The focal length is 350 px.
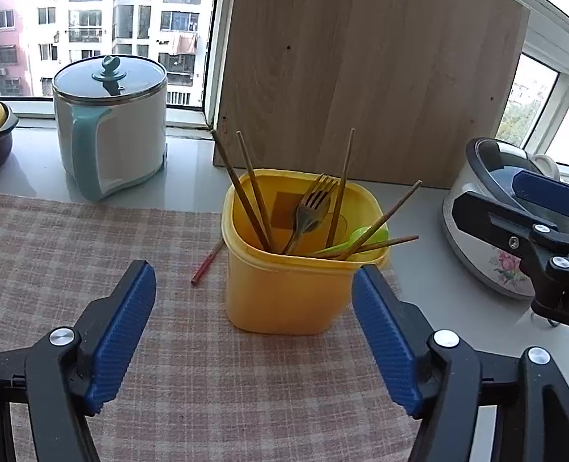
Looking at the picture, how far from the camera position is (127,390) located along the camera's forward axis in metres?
0.28

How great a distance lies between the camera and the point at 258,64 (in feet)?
1.52

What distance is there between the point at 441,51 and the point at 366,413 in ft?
1.77

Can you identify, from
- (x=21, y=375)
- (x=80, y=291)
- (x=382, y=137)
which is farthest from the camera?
(x=382, y=137)

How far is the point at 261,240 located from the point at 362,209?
0.349 feet

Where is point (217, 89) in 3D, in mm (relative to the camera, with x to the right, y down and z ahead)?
(-108, -233, 533)

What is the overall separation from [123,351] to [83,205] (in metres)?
0.41

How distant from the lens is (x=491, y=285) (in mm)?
456

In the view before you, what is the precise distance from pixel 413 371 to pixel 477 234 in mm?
90

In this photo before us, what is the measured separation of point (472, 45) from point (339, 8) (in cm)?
26.3

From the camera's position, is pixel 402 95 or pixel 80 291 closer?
pixel 80 291

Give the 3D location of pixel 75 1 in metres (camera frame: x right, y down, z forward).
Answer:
(-0.360, -0.389, 0.426)

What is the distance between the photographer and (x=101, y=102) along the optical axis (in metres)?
0.35

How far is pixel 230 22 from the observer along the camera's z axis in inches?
16.55

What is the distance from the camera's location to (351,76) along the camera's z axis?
19.56 inches

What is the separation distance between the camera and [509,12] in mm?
451

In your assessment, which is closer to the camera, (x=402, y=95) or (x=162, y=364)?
(x=162, y=364)

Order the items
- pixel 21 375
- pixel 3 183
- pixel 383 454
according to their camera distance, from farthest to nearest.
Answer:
1. pixel 3 183
2. pixel 383 454
3. pixel 21 375

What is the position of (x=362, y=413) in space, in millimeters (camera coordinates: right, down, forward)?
(82, 188, 317)

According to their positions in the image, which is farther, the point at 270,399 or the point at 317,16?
the point at 317,16

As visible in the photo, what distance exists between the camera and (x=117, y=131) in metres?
0.39

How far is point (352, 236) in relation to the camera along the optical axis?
1.197ft

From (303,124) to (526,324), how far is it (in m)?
0.49
